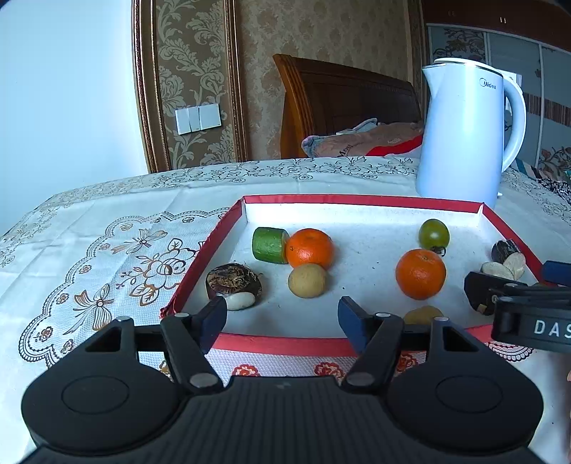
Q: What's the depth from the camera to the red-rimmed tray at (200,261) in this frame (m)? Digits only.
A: 0.216
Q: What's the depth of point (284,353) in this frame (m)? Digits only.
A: 0.164
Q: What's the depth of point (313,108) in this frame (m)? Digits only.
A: 1.138
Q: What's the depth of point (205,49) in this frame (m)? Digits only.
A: 0.764
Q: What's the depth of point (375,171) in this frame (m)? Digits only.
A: 0.502
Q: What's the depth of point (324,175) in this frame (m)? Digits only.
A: 0.480
